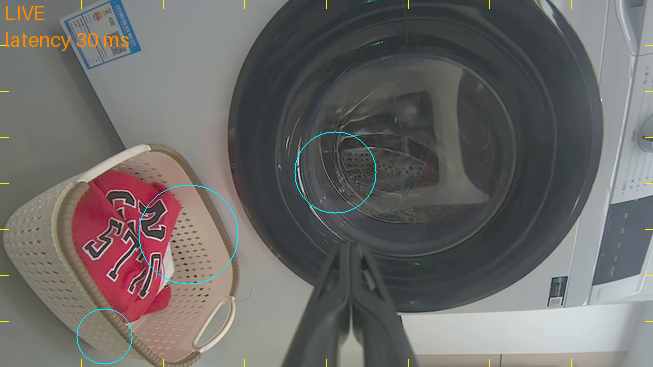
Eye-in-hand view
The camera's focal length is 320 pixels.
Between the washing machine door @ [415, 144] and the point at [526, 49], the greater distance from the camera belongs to the washing machine door @ [415, 144].
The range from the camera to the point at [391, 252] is 470 mm.
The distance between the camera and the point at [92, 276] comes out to 310 mm.
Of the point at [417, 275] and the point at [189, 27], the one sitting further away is the point at [417, 275].
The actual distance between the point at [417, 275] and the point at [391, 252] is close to 49 mm.
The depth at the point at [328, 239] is 463 mm.
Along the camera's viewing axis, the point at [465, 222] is 445 mm out.
